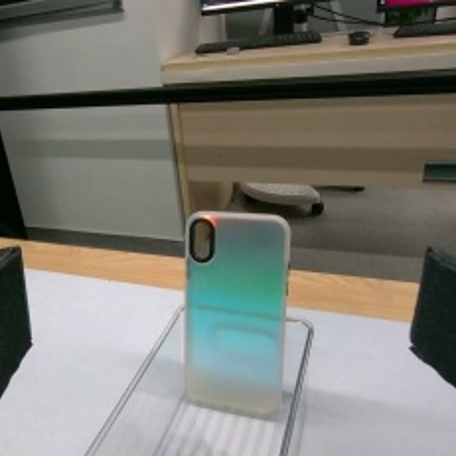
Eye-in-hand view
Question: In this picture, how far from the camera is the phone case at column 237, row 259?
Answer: About 297 mm.

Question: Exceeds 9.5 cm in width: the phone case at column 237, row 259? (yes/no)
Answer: No.

